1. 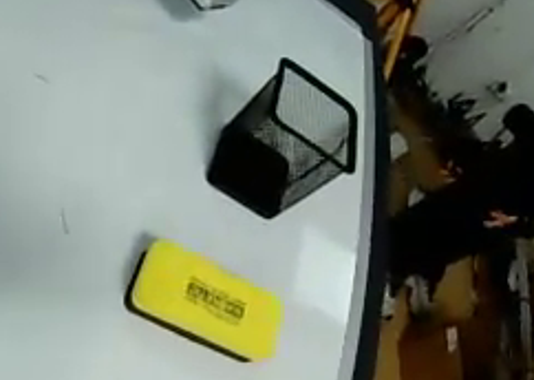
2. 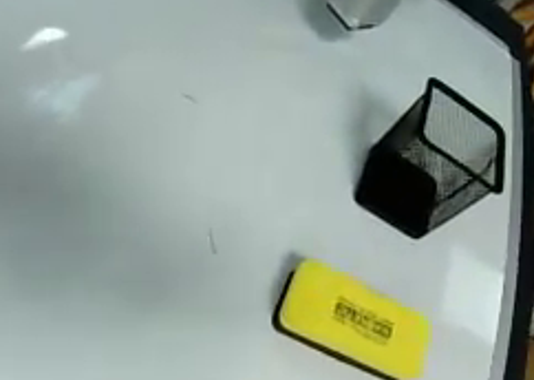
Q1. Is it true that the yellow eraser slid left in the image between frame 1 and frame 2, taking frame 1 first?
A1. no

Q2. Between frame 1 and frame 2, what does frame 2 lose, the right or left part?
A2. right

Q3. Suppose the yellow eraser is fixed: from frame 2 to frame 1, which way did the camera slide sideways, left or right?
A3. right

